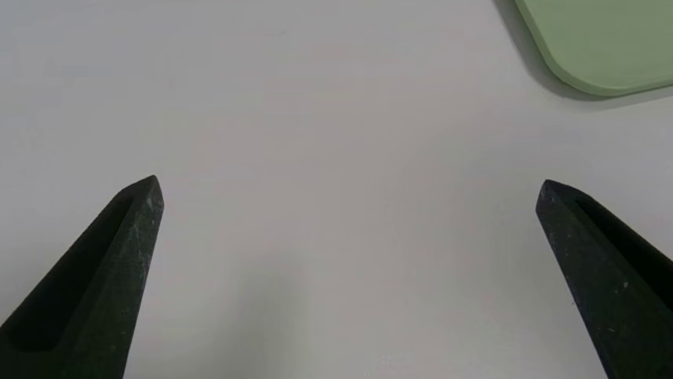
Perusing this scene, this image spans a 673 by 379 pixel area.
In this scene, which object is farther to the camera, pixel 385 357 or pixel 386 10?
pixel 386 10

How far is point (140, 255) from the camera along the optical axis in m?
0.105

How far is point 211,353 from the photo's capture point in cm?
23.3

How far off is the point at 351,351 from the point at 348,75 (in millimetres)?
159

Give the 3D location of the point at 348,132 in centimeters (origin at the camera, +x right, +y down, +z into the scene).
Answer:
(0.6, -3.2, 28.7)

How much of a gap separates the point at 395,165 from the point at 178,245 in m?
0.123

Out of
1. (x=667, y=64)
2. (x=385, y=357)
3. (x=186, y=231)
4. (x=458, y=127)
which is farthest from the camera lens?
(x=667, y=64)

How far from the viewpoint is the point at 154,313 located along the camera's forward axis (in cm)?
24.0

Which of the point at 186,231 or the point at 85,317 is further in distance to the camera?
the point at 186,231

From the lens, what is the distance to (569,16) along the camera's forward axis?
32.5 centimetres

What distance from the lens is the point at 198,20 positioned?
317 millimetres

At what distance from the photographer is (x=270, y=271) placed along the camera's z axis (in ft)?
0.825

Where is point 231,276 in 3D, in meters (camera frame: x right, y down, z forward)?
(-0.053, 0.044, 0.250)

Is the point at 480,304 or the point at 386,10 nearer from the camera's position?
the point at 480,304

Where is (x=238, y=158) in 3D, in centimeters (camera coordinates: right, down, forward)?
(-5.4, -1.7, 27.8)

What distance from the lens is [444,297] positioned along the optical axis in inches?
9.81

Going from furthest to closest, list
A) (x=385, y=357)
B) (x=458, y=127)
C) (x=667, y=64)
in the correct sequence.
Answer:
(x=667, y=64) > (x=458, y=127) > (x=385, y=357)

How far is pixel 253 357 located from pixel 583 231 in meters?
0.172

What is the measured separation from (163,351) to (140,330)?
1.6 centimetres

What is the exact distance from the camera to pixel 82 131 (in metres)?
0.281

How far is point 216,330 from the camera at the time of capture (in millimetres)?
238

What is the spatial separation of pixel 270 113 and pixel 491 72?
0.133 metres

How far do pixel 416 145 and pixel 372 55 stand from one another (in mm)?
66
